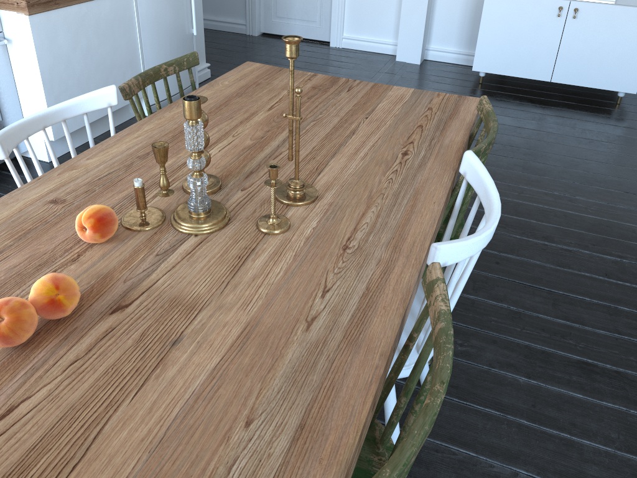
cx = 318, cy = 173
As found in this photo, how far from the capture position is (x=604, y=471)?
1.54 meters

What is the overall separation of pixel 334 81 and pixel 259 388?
154 cm

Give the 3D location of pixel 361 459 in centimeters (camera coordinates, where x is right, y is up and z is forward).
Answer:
(8, -56, 107)

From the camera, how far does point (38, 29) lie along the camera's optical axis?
2709 mm

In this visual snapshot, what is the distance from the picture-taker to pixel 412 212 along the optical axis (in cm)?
136

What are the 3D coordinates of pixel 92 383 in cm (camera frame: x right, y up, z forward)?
(-36, -34, 88)

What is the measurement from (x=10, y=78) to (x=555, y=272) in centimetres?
280

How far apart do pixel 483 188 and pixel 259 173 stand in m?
0.60

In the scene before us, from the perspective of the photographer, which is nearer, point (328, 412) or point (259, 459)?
point (259, 459)

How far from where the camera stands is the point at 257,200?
139 cm

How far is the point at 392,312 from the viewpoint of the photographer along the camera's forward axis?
1.04 meters

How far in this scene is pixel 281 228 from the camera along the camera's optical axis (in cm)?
126

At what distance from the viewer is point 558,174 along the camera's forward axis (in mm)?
3137

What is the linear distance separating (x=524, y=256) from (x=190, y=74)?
1.63 meters

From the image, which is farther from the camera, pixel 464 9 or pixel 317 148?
pixel 464 9

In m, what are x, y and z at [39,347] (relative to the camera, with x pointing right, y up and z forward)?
(-0.48, -0.30, 0.94)

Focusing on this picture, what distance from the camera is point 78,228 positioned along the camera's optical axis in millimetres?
1177

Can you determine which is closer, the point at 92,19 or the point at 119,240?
the point at 119,240

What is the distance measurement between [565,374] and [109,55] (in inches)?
111

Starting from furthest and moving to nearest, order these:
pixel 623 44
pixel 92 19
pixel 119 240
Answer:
pixel 623 44
pixel 92 19
pixel 119 240

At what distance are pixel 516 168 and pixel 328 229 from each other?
2217mm

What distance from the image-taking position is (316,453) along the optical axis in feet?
2.56

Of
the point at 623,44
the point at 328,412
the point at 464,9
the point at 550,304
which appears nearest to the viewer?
the point at 328,412
